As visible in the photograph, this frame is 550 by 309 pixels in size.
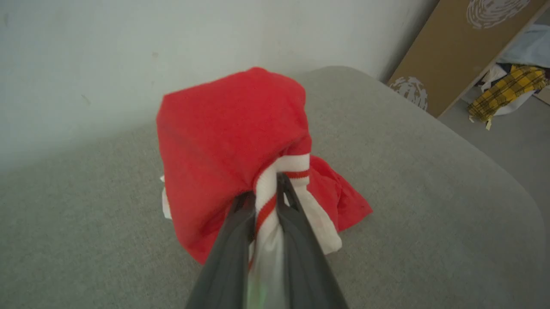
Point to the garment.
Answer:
(227, 128)

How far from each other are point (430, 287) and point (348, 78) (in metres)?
0.451

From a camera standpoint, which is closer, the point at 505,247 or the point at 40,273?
the point at 40,273

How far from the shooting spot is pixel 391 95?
50.3 centimetres

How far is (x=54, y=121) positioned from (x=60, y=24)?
0.160 meters

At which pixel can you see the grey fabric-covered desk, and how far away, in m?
[429,193], 0.305 m

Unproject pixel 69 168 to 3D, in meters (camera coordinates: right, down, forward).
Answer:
(-0.251, 0.023, 0.254)

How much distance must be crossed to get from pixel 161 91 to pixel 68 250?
0.291 meters

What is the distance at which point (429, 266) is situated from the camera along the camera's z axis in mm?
236

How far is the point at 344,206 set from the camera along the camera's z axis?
24.9cm

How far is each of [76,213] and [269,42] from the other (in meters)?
0.422

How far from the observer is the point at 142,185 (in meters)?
0.244

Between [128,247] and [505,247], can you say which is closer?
[128,247]

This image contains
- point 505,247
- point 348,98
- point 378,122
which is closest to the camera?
point 505,247

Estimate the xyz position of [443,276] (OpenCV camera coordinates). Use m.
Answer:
(0.192, 0.143, 0.232)

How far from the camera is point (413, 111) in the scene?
1.523 ft

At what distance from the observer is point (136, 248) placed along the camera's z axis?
0.645ft

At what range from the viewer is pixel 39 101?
29.7 centimetres

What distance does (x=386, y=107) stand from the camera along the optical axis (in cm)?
45.6
